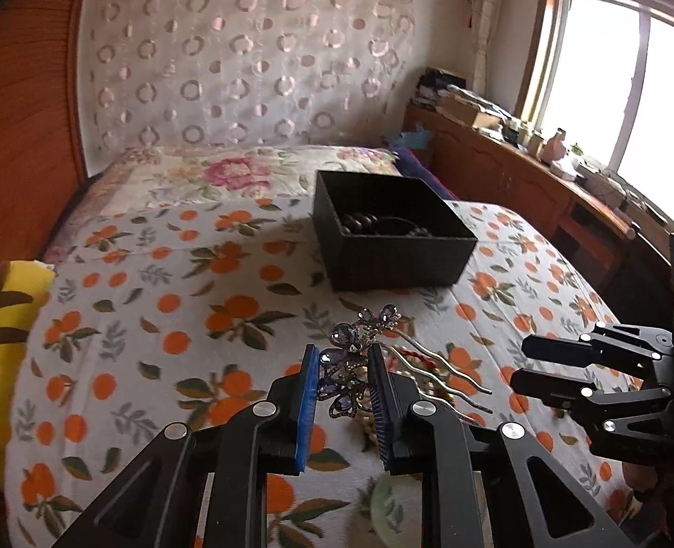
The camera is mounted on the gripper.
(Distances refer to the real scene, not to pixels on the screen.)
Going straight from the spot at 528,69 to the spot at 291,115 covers 170.2 centimetres.
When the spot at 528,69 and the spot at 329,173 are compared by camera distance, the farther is the spot at 528,69.
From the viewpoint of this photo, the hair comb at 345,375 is 12.1 centimetres away.
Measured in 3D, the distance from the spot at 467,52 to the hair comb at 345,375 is 247.6 centimetres.
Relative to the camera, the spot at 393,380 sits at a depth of 9.3 centimetres.
